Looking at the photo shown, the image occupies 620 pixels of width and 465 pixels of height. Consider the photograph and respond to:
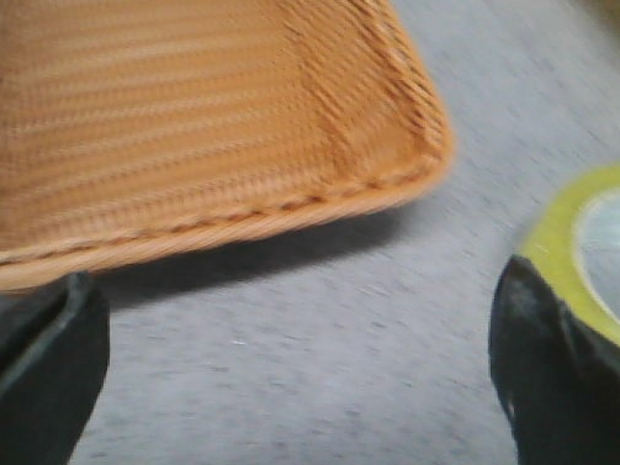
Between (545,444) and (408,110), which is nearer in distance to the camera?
(545,444)

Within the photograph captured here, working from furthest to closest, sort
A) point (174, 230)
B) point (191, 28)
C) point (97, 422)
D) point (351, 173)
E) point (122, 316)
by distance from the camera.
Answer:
point (191, 28), point (351, 173), point (122, 316), point (97, 422), point (174, 230)

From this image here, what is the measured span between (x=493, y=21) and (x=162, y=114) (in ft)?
0.762

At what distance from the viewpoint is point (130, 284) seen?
28.7 cm

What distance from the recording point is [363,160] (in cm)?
30.1

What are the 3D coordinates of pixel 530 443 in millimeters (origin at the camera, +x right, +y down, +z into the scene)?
(33, 32, 94)

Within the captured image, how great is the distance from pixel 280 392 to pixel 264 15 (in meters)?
0.240

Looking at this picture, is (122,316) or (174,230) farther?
(122,316)

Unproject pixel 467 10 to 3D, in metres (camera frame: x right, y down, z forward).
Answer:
(0.109, -0.154, 0.410)

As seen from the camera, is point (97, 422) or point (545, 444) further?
point (97, 422)

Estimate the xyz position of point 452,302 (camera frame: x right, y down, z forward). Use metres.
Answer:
(0.068, 0.033, 0.289)

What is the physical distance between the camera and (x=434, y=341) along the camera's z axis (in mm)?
279

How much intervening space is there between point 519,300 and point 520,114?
0.942 feet

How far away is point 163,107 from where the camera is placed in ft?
1.101

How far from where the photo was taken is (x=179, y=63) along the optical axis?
35.7 centimetres

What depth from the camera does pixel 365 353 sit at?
275 millimetres

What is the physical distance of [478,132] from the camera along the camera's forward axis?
34.7 cm

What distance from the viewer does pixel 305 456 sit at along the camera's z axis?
9.89 inches

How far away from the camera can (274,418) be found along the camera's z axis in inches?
10.18

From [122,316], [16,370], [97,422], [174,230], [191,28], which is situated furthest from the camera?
[191,28]

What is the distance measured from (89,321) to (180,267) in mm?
201

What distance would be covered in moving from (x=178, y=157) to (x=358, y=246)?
10.5cm

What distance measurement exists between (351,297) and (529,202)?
112 millimetres
